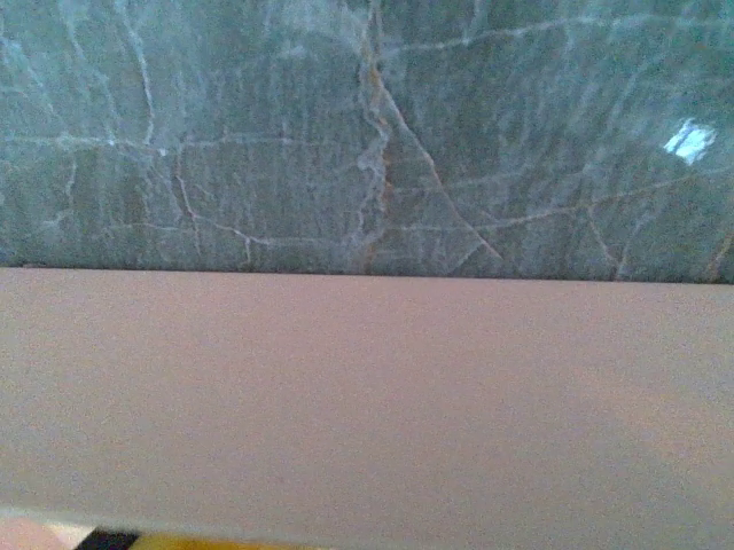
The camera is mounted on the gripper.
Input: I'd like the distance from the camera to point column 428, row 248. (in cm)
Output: around 6.6 centimeters
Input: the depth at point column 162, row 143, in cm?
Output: around 6.4 centimeters
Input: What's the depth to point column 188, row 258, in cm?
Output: around 7.3 centimeters
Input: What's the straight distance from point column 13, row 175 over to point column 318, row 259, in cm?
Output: around 5.0 centimeters
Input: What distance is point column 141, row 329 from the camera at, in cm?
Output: around 6.1 centimeters
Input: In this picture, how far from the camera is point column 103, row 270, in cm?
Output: around 7.6 centimeters
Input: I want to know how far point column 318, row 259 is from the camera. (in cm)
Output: around 7.0 centimeters
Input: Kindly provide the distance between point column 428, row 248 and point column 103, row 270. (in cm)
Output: around 5.5 centimeters
